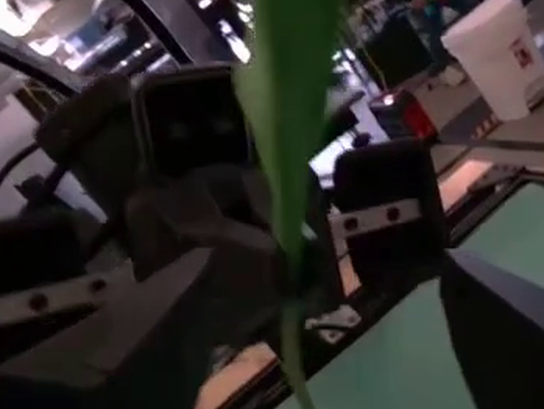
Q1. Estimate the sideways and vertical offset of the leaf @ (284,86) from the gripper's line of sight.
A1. 1.1 centimetres to the left and 4.0 centimetres up.

